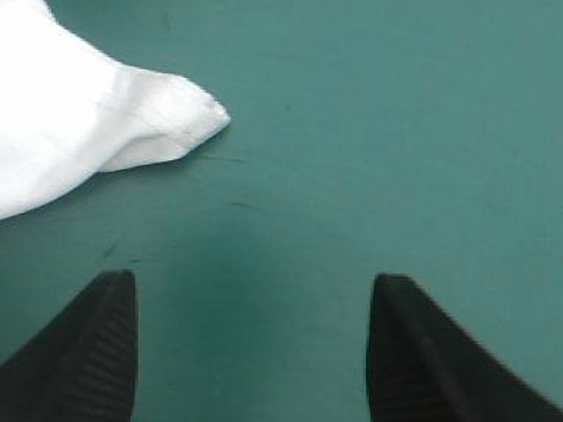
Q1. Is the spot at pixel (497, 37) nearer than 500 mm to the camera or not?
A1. yes

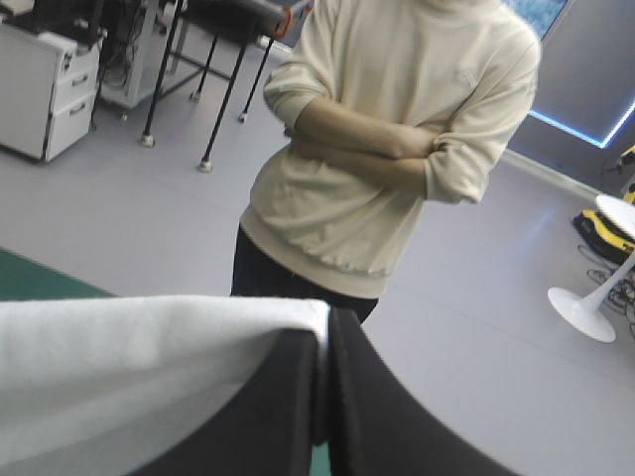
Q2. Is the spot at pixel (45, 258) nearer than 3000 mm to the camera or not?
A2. yes

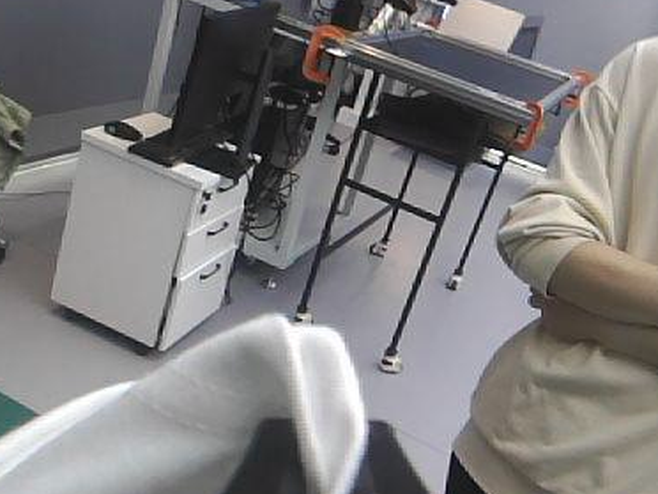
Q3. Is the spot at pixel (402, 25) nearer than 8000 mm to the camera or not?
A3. yes

